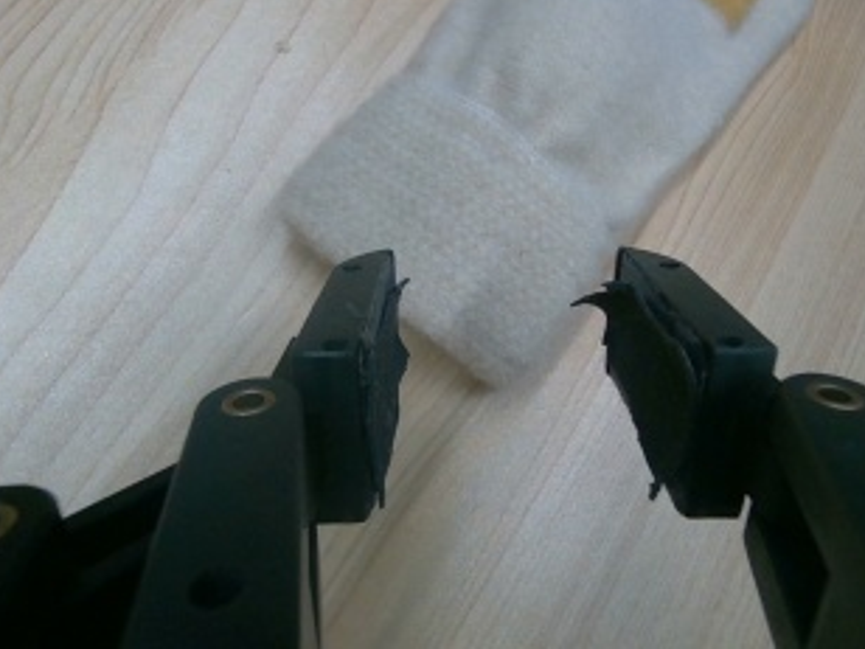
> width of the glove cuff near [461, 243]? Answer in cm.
It's about 4.4 centimetres across.
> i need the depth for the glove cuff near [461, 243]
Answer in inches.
Somewhere near 5.8 inches.
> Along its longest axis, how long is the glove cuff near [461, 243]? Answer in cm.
It's about 7.2 centimetres long.
